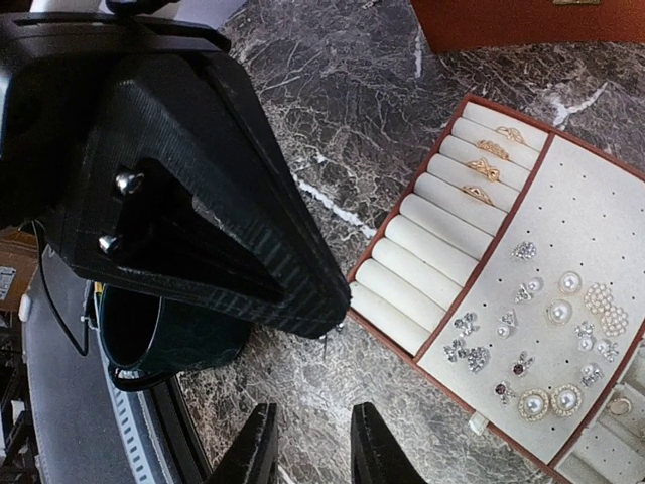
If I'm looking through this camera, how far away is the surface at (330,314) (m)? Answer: 0.088 m
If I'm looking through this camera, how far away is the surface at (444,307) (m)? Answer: 0.166 m
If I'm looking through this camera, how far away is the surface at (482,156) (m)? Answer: 0.176 m
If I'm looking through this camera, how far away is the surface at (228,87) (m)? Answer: 0.080 m
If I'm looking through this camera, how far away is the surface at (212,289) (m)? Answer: 0.088 m
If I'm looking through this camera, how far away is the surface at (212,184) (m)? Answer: 0.068 m
